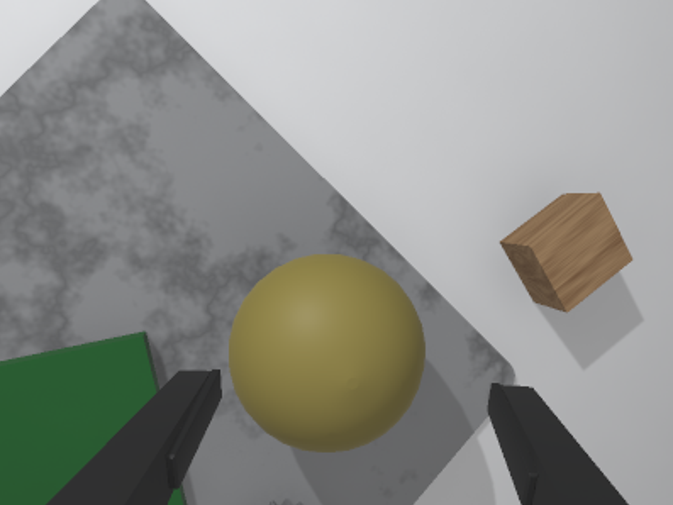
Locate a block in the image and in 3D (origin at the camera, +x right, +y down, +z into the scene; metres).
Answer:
[567, 249], at (0.089, -0.001, 0.190)

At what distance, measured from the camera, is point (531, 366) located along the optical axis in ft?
0.71

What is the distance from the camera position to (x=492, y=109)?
0.661ft

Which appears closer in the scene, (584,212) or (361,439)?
(361,439)

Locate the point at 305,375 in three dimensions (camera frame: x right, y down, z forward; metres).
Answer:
(-0.008, 0.032, 0.130)

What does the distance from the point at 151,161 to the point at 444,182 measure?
0.358 ft

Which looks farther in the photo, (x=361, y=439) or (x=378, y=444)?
(x=378, y=444)

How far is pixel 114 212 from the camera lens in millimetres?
172

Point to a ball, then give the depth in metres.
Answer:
[326, 353], 0.130 metres

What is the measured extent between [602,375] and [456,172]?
0.12 metres

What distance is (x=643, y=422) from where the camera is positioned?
0.23 metres

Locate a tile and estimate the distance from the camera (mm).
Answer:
(29,434), 165 mm

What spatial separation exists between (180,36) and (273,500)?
17.2cm

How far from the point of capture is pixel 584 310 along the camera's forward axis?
8.68 inches

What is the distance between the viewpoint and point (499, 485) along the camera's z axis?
0.22 meters

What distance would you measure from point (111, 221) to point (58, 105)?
0.04 meters

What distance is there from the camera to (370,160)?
19.2 cm

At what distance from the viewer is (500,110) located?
0.20m

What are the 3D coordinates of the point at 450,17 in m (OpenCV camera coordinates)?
(0.044, -0.090, 0.194)
